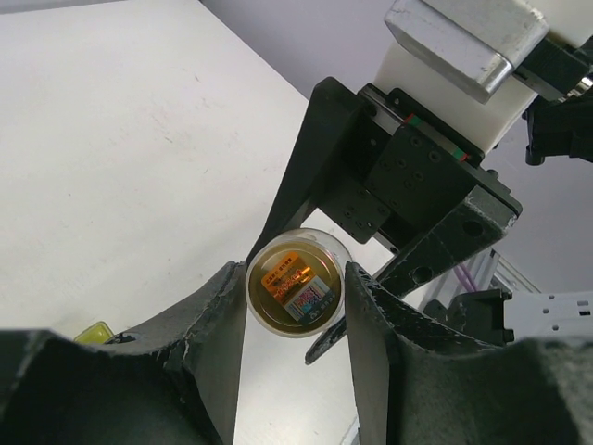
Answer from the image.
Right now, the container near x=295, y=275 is 0.3 in from the gripper tips.
